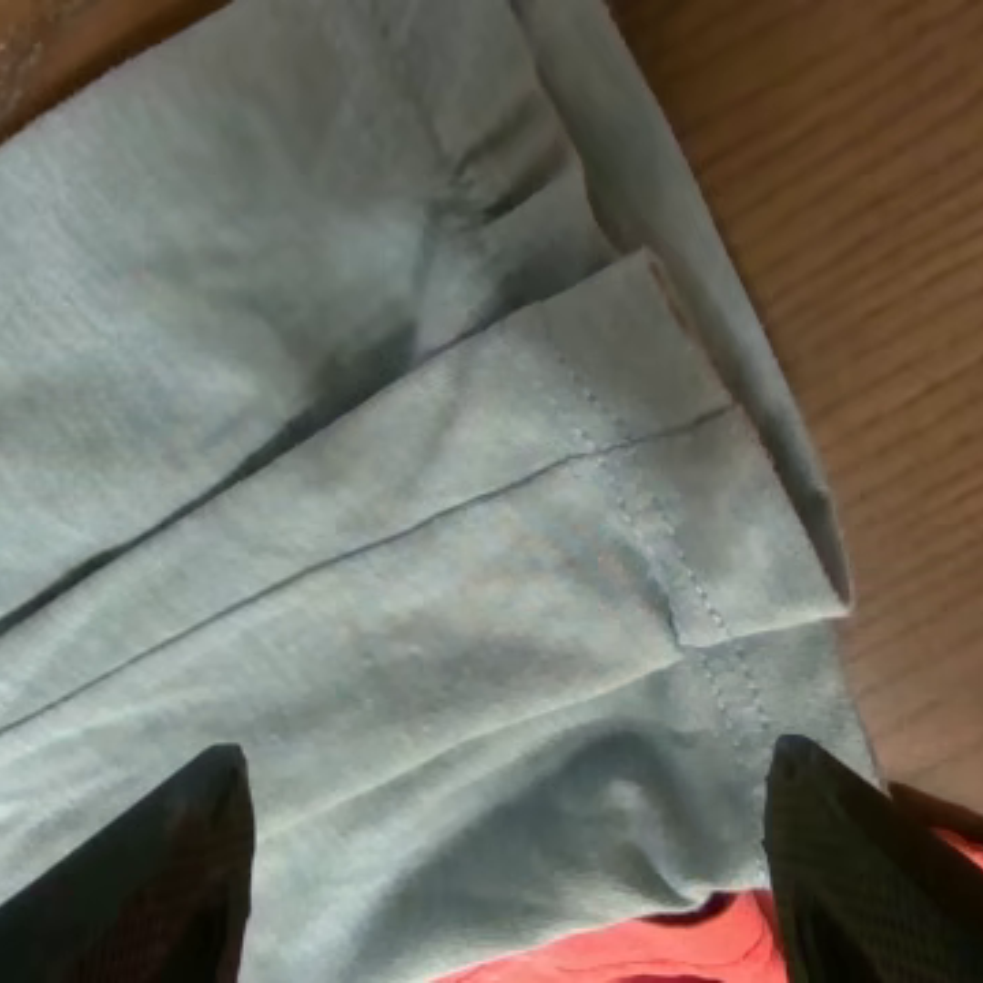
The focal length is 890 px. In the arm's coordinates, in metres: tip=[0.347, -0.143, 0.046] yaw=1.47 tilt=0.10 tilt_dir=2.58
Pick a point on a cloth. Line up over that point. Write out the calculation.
Cloth: at (241, 449)
Going straight down, the gripper lands at: (489, 596)
Offset right in the image ≈ -0.039 m
Offset up in the image ≈ 0.024 m
Image right, in the arm's axes = (cos(yaw), sin(yaw)) = (cos(1.47), sin(1.47)) = (0.101, 0.995)
Image up, in the arm's axes = (-sin(yaw), cos(yaw)) = (-0.995, 0.101)
Move = offset right · image right + offset up · image up = -0.039 · (0.101, 0.995) + 0.024 · (-0.995, 0.101) = (-0.028, -0.036) m
Goal = tip + move = (0.347, -0.143) + (-0.028, -0.036) = (0.319, -0.179) m
Distance to move = √((-0.028)² + (-0.036)²) = 0.046 m
Lined up already (within 0.02 m)? 0.046 ≥ 0.02, so no
